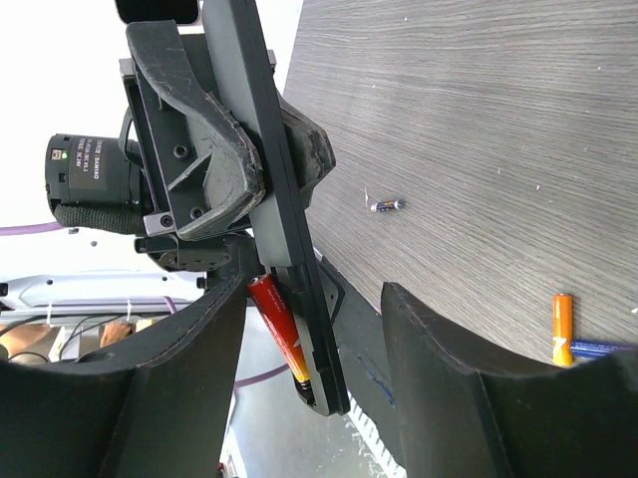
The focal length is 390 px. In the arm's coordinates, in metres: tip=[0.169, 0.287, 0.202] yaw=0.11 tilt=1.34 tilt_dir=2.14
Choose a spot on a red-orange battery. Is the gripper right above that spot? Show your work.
Red-orange battery: at (277, 318)
Where the gripper would land: (313, 285)
Error right in the image: about -0.002 m
Error up in the image: about -0.013 m
Image right, in the arm's axes = (cos(yaw), sin(yaw)) = (cos(0.11), sin(0.11)) = (0.994, 0.110)
Image up, in the arm's axes = (-sin(yaw), cos(yaw)) = (-0.110, 0.994)
Move = error right * image right + error up * image up = -0.002 * (0.994, 0.110) + (-0.013) * (-0.110, 0.994) = (-0.001, -0.013) m
New position = tip + move = (0.169, 0.287) + (-0.001, -0.013) = (0.168, 0.274) m
Distance to move = sqrt((-0.001)^2 + (-0.013)^2) = 0.013 m
Lined up (within 0.02 m)? 0.013 < 0.02, so yes
